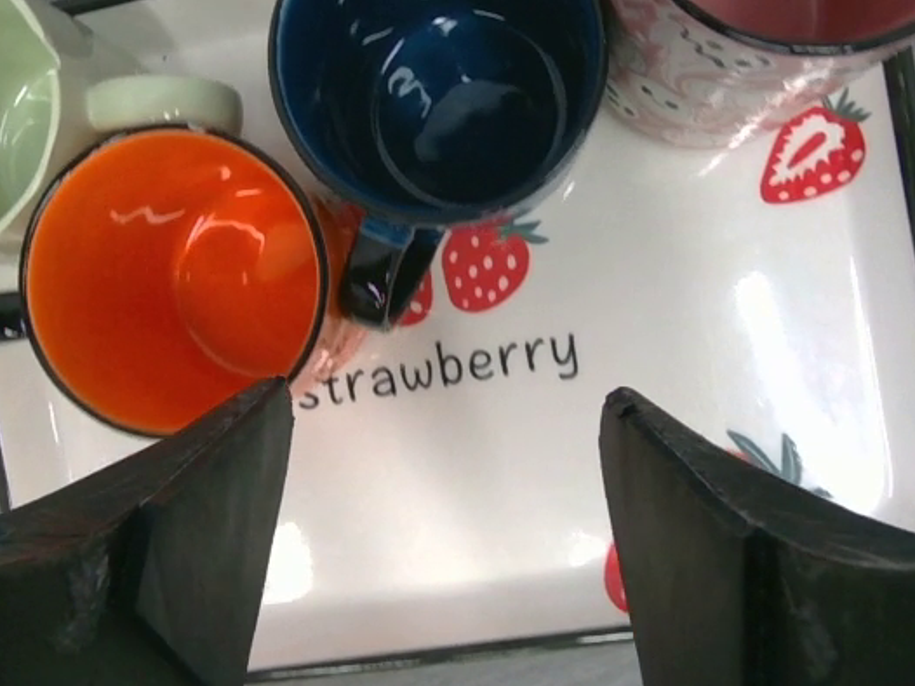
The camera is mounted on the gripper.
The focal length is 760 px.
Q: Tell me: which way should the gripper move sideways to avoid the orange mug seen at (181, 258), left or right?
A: right
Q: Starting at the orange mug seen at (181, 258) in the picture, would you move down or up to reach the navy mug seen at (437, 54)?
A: up
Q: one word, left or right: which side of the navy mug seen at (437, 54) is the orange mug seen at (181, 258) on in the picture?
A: left
